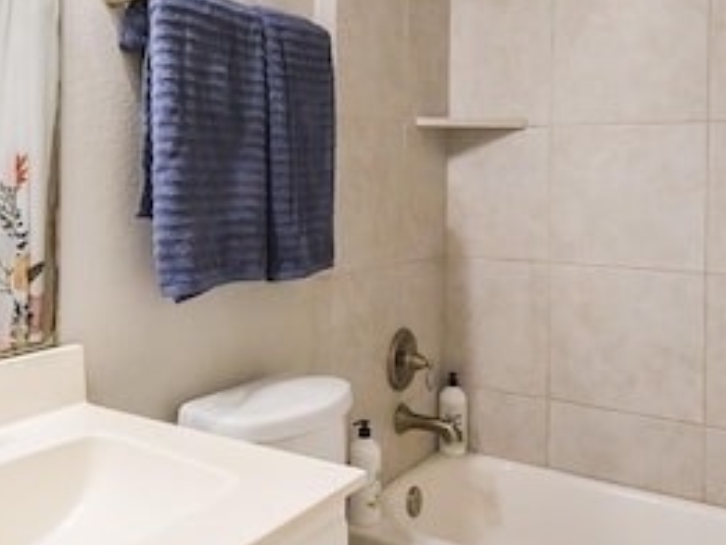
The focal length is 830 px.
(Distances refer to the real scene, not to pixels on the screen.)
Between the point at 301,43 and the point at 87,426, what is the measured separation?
2.73 feet

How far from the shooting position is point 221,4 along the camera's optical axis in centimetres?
139

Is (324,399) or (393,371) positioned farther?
(393,371)

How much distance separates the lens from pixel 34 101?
1.21 meters

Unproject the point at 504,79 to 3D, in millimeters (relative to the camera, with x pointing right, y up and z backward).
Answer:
(385, 548, -2372)

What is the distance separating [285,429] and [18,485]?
0.52m

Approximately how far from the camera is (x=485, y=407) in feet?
8.14

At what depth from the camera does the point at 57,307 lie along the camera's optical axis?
50.1 inches

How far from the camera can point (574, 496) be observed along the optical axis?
7.68ft

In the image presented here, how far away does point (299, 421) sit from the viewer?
4.87ft

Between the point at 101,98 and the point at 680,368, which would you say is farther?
the point at 680,368

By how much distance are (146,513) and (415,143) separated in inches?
56.4

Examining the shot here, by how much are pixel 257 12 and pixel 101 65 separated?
0.33 metres

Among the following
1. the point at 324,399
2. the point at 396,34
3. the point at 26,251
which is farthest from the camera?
the point at 396,34

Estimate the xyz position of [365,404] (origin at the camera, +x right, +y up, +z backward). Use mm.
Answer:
(-5, -320, -2080)

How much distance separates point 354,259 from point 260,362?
406 mm

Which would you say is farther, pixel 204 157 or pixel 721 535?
pixel 721 535

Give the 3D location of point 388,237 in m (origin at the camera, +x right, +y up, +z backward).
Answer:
(0.05, 0.09, -2.15)

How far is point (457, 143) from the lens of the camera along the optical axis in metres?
2.45

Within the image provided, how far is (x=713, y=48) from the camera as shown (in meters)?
2.13

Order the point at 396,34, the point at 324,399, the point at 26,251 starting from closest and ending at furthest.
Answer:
1. the point at 26,251
2. the point at 324,399
3. the point at 396,34

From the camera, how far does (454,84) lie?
2.44 meters

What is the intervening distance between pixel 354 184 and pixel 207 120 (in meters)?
0.68
